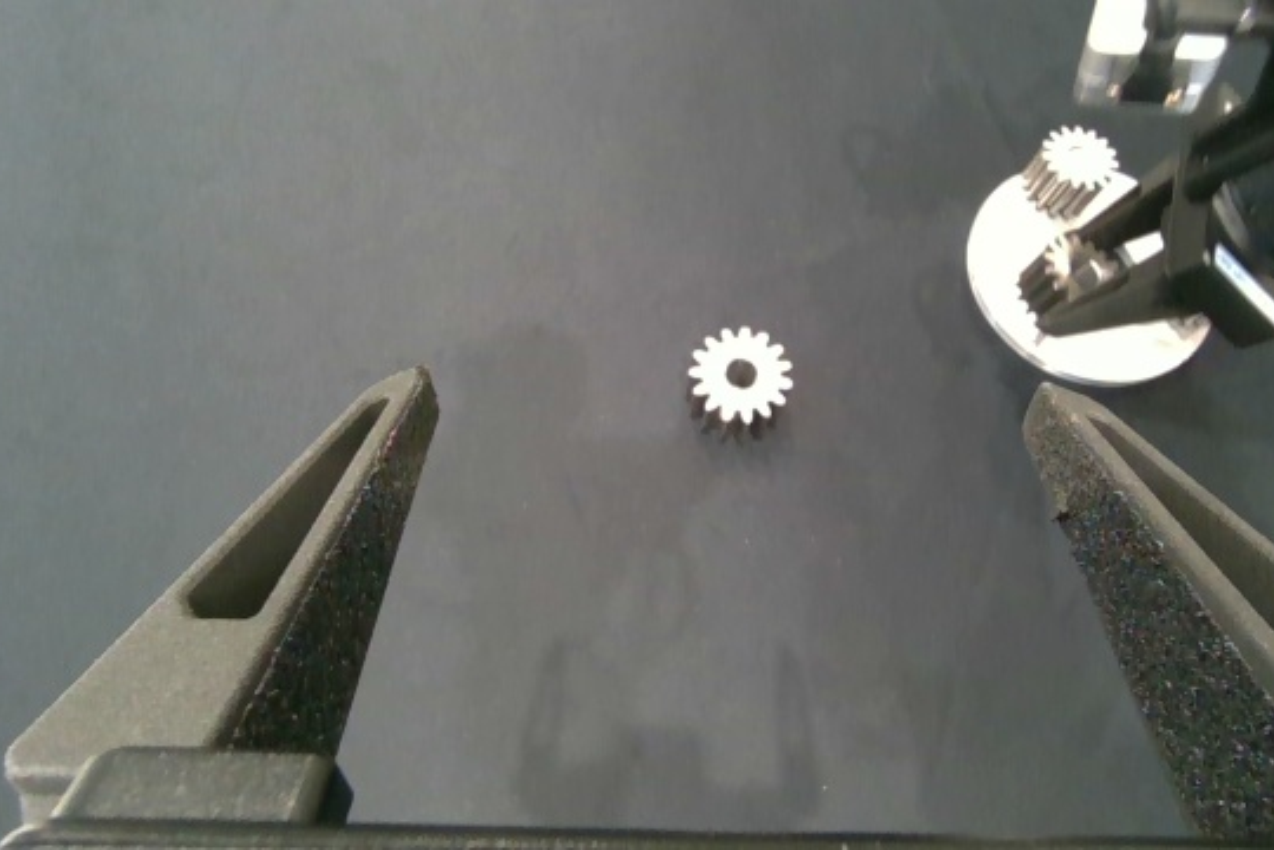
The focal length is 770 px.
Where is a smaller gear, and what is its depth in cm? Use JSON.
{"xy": [739, 374], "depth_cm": 38.7}
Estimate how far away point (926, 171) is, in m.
0.46
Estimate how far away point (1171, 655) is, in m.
0.09
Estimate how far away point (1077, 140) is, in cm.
43.0
